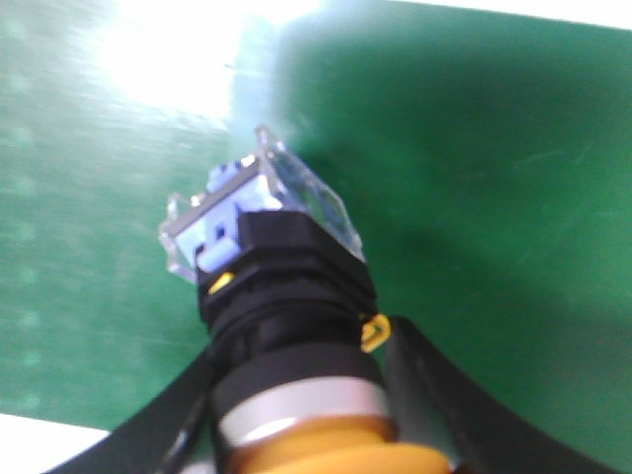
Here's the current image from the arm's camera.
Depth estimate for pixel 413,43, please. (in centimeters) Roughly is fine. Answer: 13 centimeters
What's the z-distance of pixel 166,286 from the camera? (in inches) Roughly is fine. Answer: 6 inches
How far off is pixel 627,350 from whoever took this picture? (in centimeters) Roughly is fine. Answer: 15 centimeters
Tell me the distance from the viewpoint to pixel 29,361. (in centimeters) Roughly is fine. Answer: 17 centimeters
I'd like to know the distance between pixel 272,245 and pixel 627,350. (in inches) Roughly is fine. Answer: 5 inches
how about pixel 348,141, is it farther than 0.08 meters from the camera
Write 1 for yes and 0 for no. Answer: 1
